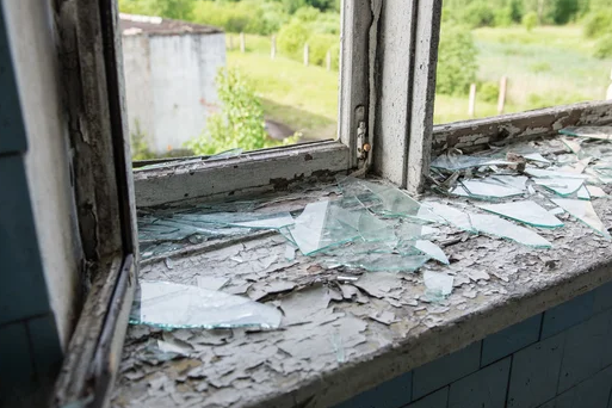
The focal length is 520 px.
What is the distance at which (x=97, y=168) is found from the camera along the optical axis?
2.46 feet

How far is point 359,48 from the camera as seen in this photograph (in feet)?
3.94

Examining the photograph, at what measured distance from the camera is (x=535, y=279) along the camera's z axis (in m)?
0.87

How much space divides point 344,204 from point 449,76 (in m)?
4.64

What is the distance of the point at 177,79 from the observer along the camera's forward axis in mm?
6142

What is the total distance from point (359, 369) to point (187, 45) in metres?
5.81

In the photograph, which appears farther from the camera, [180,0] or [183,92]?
[183,92]

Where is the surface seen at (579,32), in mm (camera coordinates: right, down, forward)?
(3441, -2156, 6435)

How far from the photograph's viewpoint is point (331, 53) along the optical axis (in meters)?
2.04

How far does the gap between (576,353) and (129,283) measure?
90cm

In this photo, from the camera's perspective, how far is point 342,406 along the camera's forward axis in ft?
2.54

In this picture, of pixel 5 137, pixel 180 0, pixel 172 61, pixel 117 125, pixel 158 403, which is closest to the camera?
pixel 5 137

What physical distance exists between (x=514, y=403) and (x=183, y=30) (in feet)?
18.4

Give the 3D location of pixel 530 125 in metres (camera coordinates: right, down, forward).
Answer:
(0.71, -0.25, 1.62)

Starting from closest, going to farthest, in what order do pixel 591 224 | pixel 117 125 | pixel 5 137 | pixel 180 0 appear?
pixel 5 137 < pixel 117 125 < pixel 591 224 < pixel 180 0

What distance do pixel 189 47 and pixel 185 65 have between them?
0.20 metres

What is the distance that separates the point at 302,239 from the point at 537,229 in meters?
0.49

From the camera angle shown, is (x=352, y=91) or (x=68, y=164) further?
(x=352, y=91)

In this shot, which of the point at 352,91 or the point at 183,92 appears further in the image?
the point at 183,92

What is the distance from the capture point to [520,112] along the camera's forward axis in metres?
1.62

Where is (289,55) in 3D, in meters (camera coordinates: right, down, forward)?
(-0.09, -0.84, 2.94)

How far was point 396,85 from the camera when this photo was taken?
1.19 metres

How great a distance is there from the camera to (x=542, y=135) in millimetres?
1658
